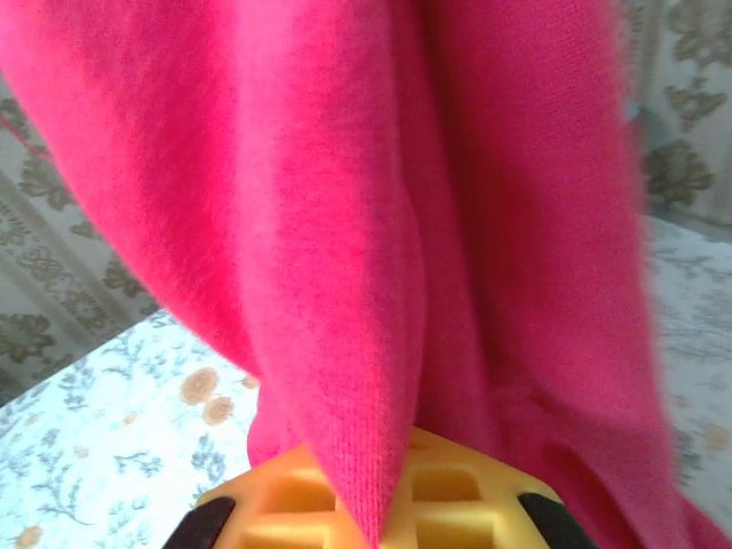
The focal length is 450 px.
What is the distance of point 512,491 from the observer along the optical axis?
63mm

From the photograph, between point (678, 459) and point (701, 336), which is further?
point (701, 336)

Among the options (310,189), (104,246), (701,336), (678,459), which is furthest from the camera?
(104,246)

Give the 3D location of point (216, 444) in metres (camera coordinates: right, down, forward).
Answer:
(-0.125, 0.139, 0.363)

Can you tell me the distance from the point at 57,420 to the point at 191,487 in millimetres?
187

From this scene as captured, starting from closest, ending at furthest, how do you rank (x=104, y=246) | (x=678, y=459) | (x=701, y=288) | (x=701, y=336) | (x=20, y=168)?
1. (x=678, y=459)
2. (x=701, y=336)
3. (x=701, y=288)
4. (x=20, y=168)
5. (x=104, y=246)

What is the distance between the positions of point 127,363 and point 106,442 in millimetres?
90

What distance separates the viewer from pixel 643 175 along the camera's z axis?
46.1 cm

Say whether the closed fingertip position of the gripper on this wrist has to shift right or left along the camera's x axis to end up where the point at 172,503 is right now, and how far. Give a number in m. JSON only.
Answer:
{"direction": "left", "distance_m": 0.150}

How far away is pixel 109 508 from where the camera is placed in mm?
345

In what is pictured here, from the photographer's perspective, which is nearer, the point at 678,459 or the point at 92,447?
the point at 678,459

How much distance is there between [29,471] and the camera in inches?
15.34

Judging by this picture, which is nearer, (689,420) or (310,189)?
(310,189)

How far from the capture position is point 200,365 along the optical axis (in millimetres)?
432

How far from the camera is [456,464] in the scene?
71mm

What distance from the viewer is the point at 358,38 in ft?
0.20

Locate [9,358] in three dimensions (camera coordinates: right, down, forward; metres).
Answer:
(-0.418, 0.098, 0.513)

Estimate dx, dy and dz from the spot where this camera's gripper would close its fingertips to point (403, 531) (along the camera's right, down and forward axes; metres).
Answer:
(0.003, -0.004, -0.038)

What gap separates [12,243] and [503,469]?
562 millimetres

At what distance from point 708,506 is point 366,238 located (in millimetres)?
305

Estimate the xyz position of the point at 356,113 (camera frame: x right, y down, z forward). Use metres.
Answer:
(-0.002, -0.022, 0.063)

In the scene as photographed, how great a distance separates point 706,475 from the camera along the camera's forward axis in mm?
265

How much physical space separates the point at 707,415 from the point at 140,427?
17.37 inches

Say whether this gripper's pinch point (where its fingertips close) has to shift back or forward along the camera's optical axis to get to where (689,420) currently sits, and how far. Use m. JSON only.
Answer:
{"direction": "forward", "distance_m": 0.196}

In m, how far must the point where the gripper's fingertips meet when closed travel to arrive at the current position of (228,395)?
0.34

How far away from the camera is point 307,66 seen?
0.06 metres

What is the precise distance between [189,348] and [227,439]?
0.13m
